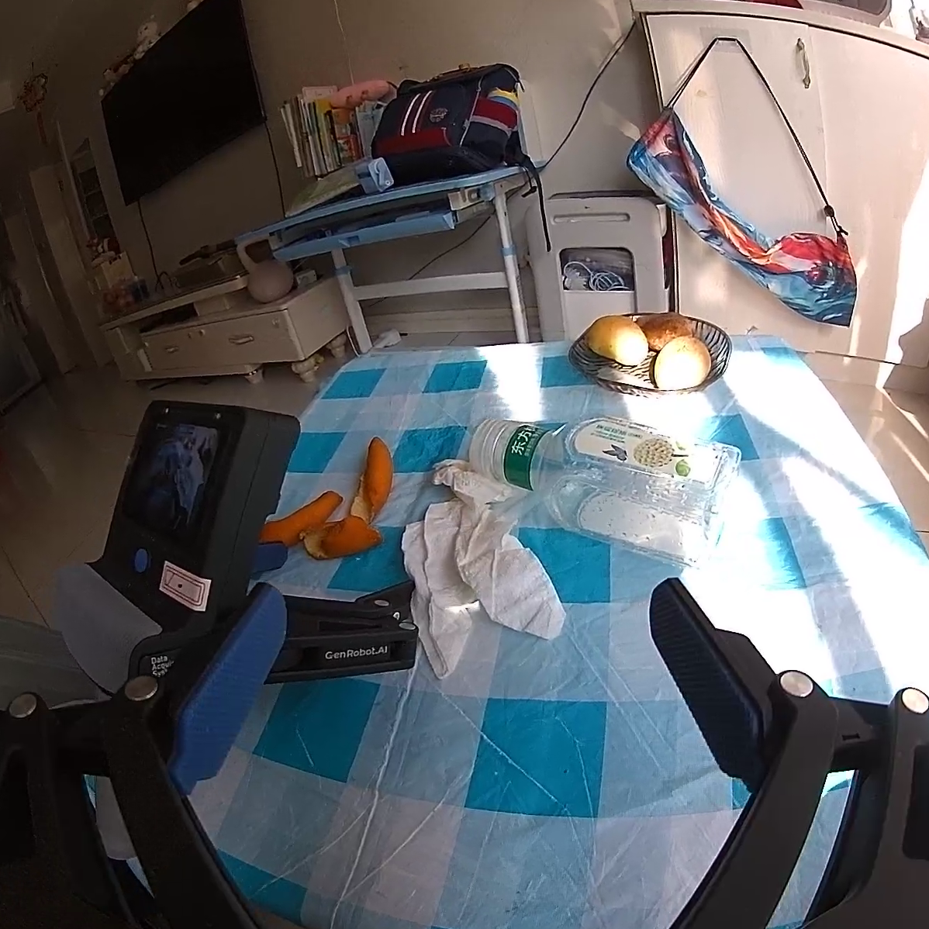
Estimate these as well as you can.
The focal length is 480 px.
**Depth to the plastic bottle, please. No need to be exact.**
roughly 231 millimetres

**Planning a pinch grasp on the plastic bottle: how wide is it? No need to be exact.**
roughly 64 millimetres

